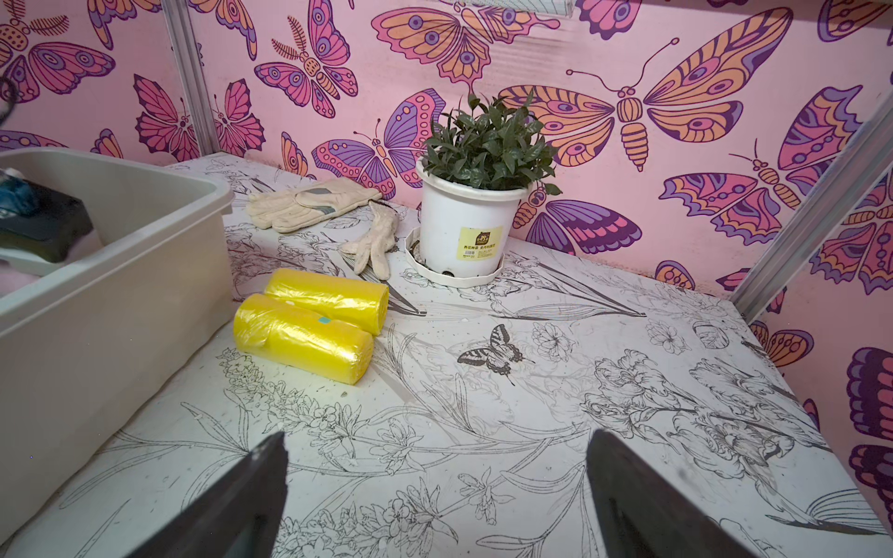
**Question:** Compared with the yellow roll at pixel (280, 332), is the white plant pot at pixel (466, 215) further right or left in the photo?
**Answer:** right

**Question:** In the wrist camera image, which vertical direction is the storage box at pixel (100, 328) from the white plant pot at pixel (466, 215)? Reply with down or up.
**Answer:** down

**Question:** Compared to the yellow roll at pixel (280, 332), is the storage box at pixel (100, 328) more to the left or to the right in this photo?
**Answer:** left

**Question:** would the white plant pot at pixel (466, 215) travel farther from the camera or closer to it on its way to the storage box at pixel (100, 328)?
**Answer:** closer

